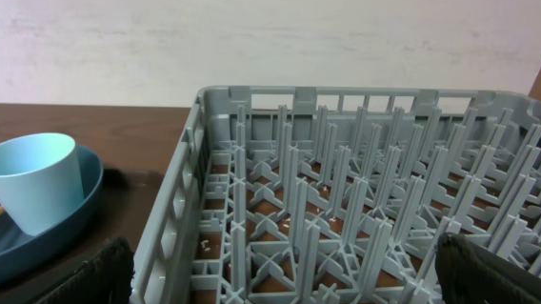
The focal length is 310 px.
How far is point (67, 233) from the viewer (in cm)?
28.8

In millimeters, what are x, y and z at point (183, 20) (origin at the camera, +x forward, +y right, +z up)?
(529, -149, 226)

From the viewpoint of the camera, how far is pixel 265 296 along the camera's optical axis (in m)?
0.253

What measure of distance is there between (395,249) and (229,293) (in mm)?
167

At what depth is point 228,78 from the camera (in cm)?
58.3

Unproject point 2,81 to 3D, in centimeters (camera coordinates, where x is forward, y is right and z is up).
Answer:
(57.7, -49.6, 13.1)

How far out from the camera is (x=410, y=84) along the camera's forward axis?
1.937 ft

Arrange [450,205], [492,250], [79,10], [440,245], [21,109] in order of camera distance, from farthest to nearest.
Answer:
[21,109] → [79,10] → [450,205] → [492,250] → [440,245]

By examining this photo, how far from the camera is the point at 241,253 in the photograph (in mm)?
223

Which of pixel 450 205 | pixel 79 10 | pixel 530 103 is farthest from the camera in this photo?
pixel 79 10

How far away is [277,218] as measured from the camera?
0.344m

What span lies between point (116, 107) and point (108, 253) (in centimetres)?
58.7

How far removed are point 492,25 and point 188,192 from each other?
0.595 meters

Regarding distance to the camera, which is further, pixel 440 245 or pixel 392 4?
pixel 392 4

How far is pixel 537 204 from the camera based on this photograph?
37.4 centimetres

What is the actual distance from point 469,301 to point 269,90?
1.238 ft

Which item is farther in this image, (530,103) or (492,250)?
(530,103)

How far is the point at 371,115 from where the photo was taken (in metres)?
0.428

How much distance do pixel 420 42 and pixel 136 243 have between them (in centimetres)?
55.4

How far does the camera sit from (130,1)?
512mm

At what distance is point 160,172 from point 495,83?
634 millimetres

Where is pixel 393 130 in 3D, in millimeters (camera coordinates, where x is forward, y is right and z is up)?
(430, 174, 31)

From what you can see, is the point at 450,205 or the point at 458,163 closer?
the point at 450,205
